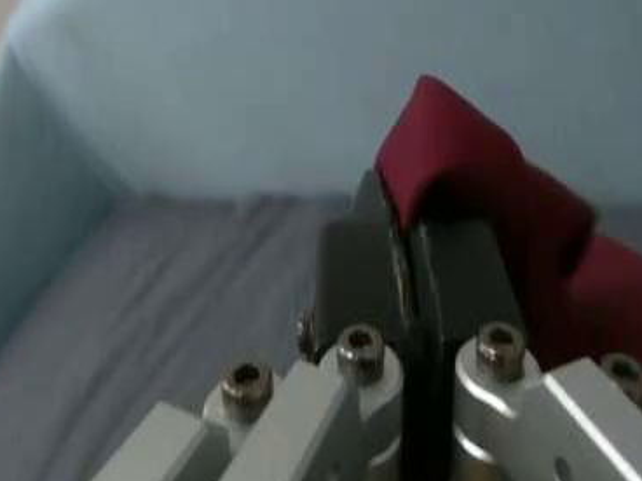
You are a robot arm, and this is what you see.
<question>If I'm looking through this camera, how far away is the point at (37, 56)? Use a full sentence.</question>
<answer>The z-distance from the camera to the point at (37, 56) is 113.6 cm.</answer>
<question>How far from the camera would you say the garment at (484, 183) is? Use a full sentence.</question>
<answer>The estimated depth of the garment at (484, 183) from the camera is 13.6 cm.</answer>
<question>For this image, is the point at (297, 185) less than 40 cm away from the camera? (yes/no)</question>
<answer>No.</answer>
<question>Give me the depth of the point at (126, 176). Use a full sentence.</question>
<answer>The range from the camera to the point at (126, 176) is 125.4 cm.</answer>
<question>How far from the camera would you say the point at (311, 396) is? Use a full sentence.</question>
<answer>The z-distance from the camera to the point at (311, 396) is 8.3 cm.</answer>
<question>What distance is the point at (635, 204) from the camera at? Use a full sentence.</question>
<answer>The camera sees the point at (635, 204) at a depth of 51.9 cm.</answer>
<question>What distance separates the point at (44, 93) from the camera? Use a full sentence.</question>
<answer>The distance from the camera to the point at (44, 93) comes out to 117.9 cm.</answer>
<question>For this image, determine the depth of the point at (119, 140). Use a full sentence.</question>
<answer>Along the camera's viewing axis, the point at (119, 140) is 116.7 cm out.</answer>
